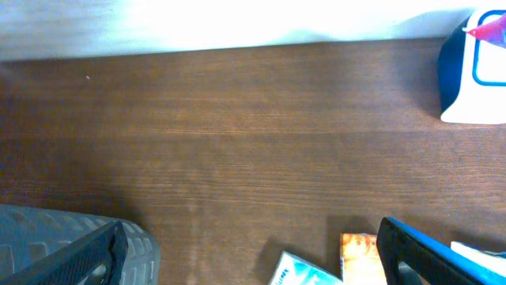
1. Distance from the end of the fingers to the red packet seen at [489, 32], please.
[A] 14.7 inches
[B] 9.4 inches
A
